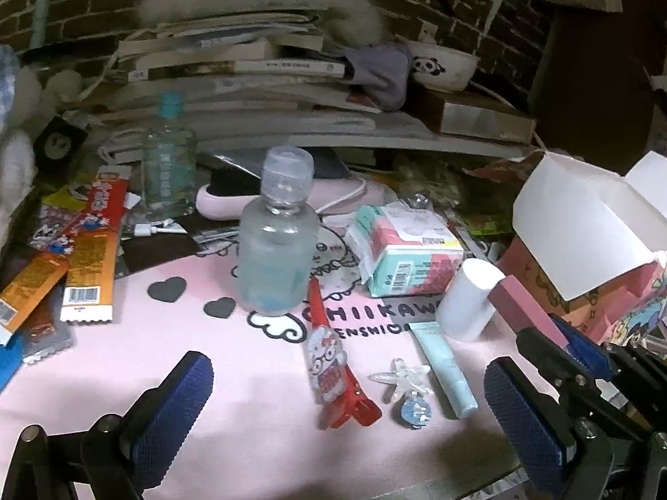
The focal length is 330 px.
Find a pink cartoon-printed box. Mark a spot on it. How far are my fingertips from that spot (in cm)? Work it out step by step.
Where the fingertips would meet: pixel (344, 348), depth ≈ 13.1 cm
Pink cartoon-printed box: pixel (408, 251), depth ≈ 22.8 cm
Forward = object depth − fingertip depth = 22.8 − 13.1 = 9.7 cm
Right of the fingertips ≈ 4.6 cm
Down from the fingertips ≈ -4.4 cm
Straight-line distance = √(forward² + right² + down²) = √(9.7² + 4.6² + (-4.4)²) = 11.6 cm
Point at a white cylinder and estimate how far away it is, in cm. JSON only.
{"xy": [467, 310], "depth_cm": 21.9}
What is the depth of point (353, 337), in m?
0.216
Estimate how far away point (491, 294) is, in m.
0.204
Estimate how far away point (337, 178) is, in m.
0.339
